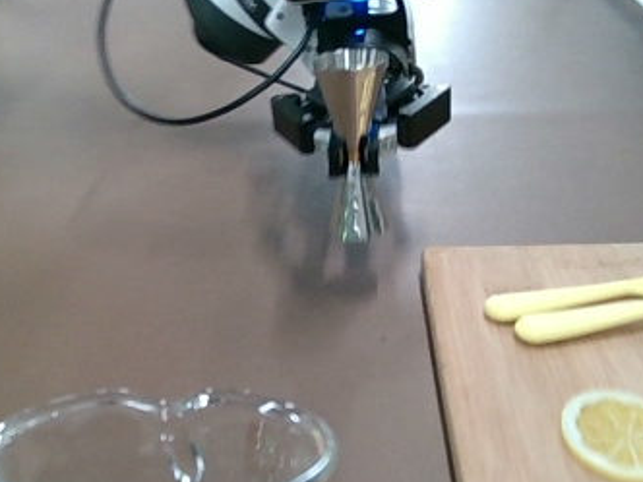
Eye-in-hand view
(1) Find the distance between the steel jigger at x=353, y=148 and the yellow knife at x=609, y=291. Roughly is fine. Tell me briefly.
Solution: Best guess: 18 cm.
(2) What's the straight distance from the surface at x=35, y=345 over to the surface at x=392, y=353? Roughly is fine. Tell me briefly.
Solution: It's about 24 cm.
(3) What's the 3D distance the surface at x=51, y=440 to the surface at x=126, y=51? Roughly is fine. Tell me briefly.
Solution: approx 102 cm
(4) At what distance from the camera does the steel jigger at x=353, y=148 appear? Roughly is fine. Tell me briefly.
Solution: The camera is 51 cm from the steel jigger at x=353, y=148.
